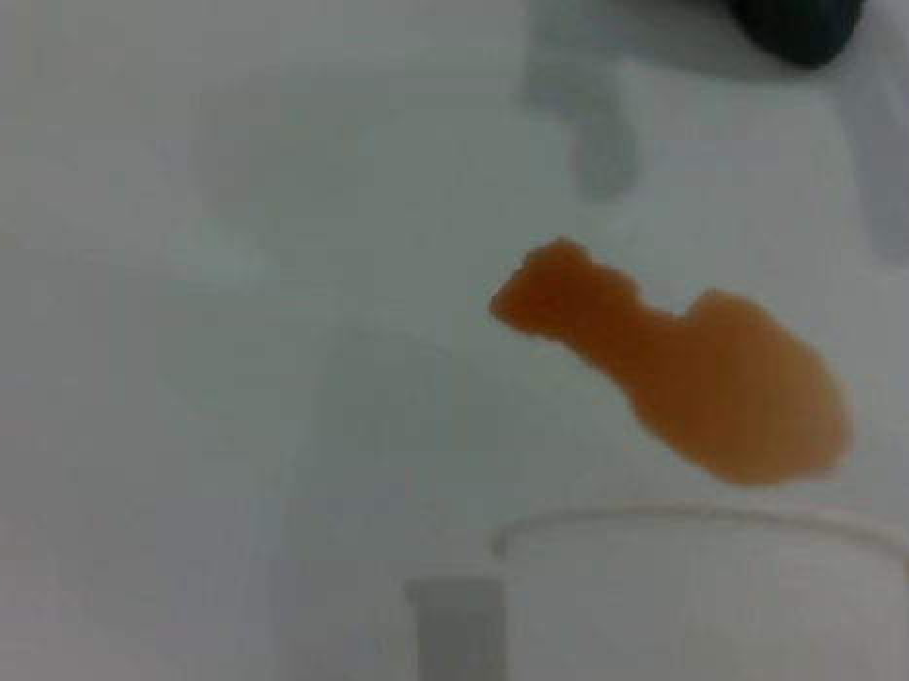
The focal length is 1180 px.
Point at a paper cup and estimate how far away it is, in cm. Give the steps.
Position in the image: (709, 604)
Endpoints: (509, 656), (902, 656)
Apparent span = 902 - 509 = 393 px
Actual span: about 7.6 cm
Depth = focal length * actual span / apparent span = 1180 * 7.6 / 393 = 22.8 cm
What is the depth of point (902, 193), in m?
0.288
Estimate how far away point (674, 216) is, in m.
0.281
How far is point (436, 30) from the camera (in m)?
0.308
